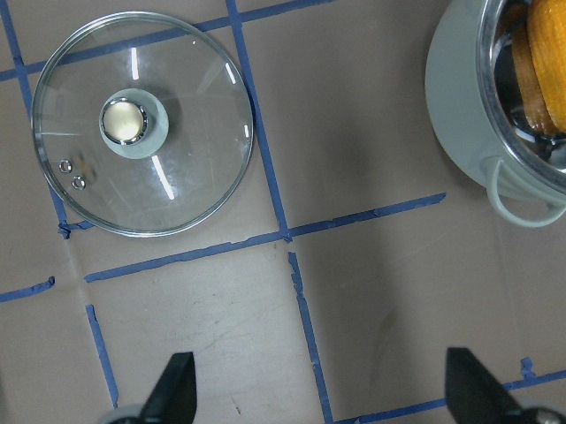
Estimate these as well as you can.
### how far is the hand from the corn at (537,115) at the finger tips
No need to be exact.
364mm

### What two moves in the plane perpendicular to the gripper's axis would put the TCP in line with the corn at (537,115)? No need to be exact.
right: 232mm, then up: 127mm

